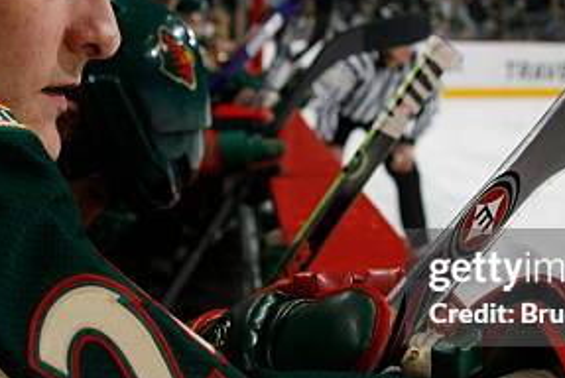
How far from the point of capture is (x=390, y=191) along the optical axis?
4575 millimetres

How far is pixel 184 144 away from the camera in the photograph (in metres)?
1.86

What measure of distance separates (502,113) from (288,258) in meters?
5.68

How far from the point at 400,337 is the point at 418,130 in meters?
3.27

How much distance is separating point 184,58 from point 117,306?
1.36m

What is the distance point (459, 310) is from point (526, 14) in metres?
9.05

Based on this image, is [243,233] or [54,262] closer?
[54,262]

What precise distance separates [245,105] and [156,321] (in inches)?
120

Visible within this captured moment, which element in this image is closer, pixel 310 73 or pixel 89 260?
pixel 89 260

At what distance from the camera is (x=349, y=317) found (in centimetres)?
76

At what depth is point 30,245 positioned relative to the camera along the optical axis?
1.60 feet

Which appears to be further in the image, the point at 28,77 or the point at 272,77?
the point at 272,77

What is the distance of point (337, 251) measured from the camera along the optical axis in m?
1.81

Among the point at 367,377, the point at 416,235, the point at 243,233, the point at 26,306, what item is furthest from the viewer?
the point at 243,233

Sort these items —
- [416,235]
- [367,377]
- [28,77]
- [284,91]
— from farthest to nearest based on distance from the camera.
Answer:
[284,91]
[416,235]
[28,77]
[367,377]

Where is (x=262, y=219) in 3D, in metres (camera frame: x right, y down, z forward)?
(-0.05, 0.08, 3.06)

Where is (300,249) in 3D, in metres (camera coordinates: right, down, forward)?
(0.03, 0.10, 1.87)

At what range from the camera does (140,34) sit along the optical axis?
1777mm

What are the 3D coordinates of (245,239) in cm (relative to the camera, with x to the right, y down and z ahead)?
(-10, 13, 301)

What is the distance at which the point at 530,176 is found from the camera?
88 centimetres

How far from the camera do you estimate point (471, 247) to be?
86 centimetres

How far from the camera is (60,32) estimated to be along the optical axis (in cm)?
78

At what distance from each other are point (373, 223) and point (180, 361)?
4.77 ft
